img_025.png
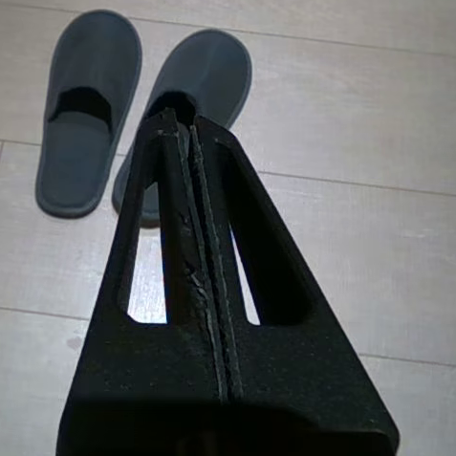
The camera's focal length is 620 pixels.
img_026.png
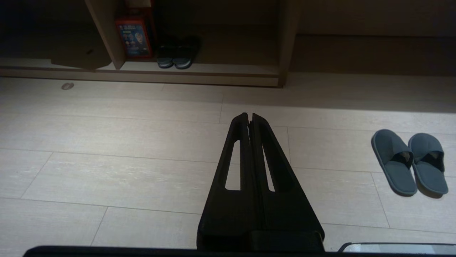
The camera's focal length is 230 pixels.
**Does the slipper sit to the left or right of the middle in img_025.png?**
left

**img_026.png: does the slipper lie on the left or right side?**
right

